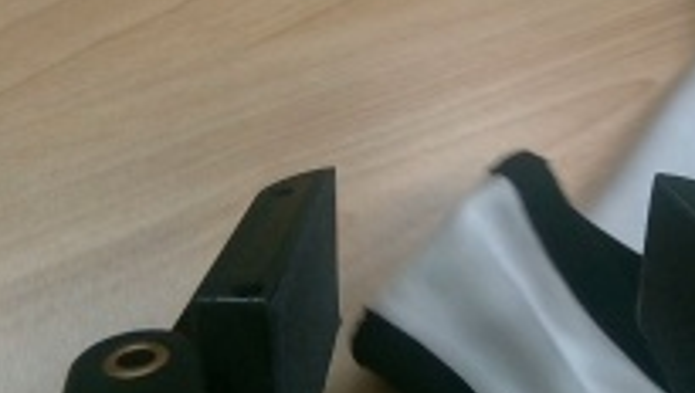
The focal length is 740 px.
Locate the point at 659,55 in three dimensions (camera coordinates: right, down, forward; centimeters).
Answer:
(8.6, -3.9, 19.3)

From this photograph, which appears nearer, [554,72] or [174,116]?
[174,116]

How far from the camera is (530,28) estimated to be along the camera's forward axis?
0.191 m

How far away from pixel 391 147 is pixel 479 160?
0.021 m

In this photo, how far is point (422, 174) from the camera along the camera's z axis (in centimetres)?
16.6

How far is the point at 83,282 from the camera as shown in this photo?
0.145m

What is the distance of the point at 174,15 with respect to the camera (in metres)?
0.177

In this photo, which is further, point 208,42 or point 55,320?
point 208,42

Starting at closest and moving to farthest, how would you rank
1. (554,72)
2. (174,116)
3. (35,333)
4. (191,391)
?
(191,391) < (35,333) < (174,116) < (554,72)

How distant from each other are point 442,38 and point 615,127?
0.049 metres

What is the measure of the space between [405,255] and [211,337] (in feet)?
0.292

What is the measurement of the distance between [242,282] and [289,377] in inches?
0.43

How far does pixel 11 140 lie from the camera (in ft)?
0.513

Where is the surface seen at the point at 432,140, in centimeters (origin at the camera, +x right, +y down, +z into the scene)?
(2.0, -1.3, 17.0)

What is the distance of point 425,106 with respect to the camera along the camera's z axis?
0.174 m

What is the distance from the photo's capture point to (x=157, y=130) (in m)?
0.162

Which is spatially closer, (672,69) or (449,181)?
(449,181)

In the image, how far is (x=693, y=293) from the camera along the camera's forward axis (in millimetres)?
82

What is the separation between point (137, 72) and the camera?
0.168 meters

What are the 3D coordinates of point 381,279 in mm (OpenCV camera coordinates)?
(7, 17, 152)

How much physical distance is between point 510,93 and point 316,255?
0.106 metres

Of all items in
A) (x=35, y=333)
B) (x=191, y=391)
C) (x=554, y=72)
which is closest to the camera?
(x=191, y=391)

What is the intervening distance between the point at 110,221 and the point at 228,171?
0.084ft
